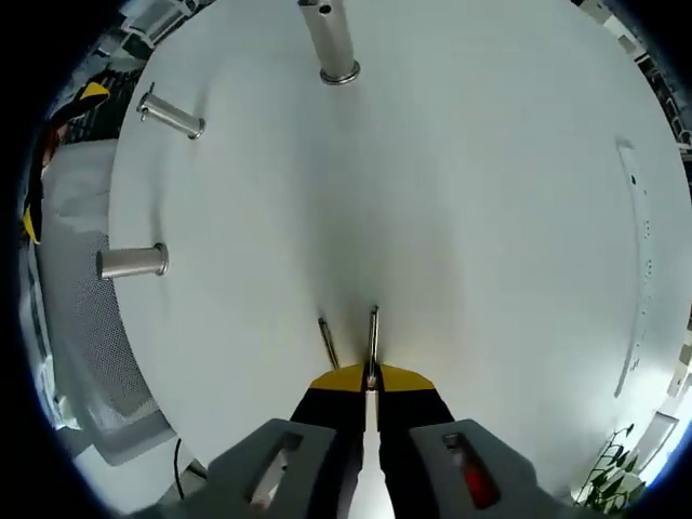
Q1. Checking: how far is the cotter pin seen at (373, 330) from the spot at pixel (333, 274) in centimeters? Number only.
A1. 3.6

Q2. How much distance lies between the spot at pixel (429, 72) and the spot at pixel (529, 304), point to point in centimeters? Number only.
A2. 15.2

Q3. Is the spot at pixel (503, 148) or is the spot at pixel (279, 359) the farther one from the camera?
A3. spot at pixel (279, 359)

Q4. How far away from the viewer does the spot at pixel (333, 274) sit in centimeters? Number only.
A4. 11.6

